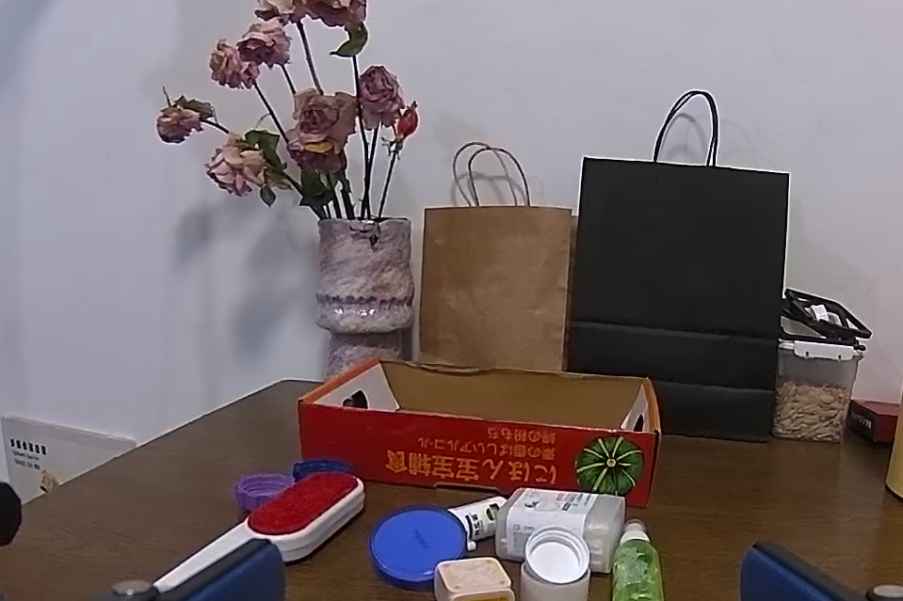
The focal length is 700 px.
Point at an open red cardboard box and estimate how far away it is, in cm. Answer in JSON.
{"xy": [475, 450], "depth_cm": 60.9}
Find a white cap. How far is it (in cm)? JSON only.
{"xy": [556, 572], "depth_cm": 42.3}
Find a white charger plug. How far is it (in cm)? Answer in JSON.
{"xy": [473, 595], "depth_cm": 39.0}
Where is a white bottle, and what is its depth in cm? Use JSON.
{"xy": [560, 521], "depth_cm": 47.5}
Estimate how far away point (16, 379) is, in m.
1.179
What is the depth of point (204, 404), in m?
1.096
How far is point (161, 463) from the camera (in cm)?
63.8
